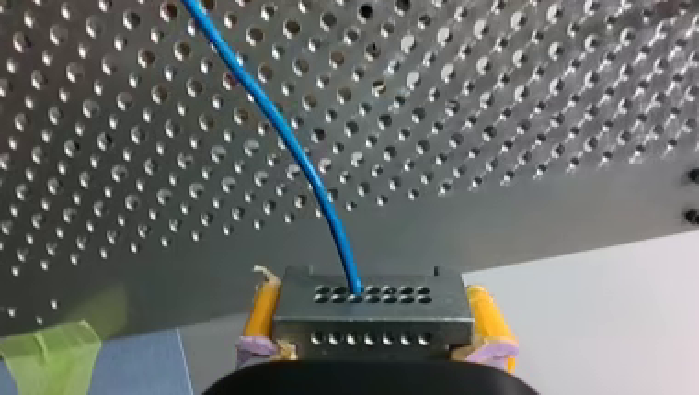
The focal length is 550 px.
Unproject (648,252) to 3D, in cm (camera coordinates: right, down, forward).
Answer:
(20.4, 3.8, 37.2)

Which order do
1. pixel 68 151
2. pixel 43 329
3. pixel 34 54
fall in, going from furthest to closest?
pixel 43 329
pixel 68 151
pixel 34 54

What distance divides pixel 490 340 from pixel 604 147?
0.863 feet

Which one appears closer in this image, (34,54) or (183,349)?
(34,54)

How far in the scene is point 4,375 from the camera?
1.326 ft

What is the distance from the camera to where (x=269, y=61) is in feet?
1.01

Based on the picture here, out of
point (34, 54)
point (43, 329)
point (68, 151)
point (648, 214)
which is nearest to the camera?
point (34, 54)

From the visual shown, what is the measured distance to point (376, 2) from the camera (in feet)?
0.97

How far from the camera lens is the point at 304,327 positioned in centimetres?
11.3

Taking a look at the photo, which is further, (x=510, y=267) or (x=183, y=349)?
(x=183, y=349)

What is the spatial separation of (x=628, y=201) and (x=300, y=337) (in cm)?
30.6

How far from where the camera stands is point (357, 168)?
338mm

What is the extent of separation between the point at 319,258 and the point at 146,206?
0.11m

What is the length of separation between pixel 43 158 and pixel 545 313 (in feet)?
1.12

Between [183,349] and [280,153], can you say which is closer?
[280,153]

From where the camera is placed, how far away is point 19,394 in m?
0.41

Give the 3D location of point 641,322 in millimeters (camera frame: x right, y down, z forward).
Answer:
(214, 92, 399)

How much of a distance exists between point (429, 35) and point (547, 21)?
6.4 cm

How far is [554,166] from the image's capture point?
1.115 ft

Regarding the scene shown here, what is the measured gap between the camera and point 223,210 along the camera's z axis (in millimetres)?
348

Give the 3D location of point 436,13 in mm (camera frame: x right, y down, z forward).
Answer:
(47, -98, 299)

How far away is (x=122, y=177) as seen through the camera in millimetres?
340

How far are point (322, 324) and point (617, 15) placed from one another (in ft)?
0.89
